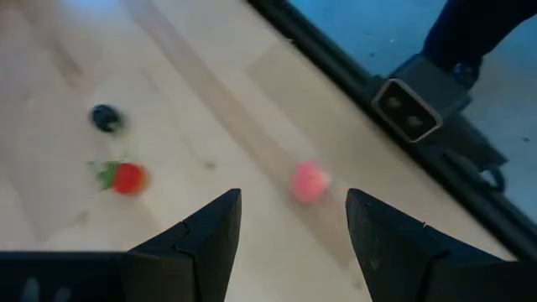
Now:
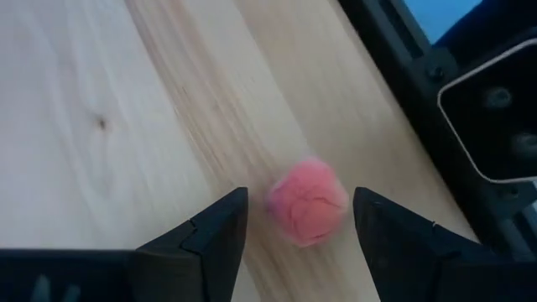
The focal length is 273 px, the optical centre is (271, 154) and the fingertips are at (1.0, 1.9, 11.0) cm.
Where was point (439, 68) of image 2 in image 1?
[375, 88]
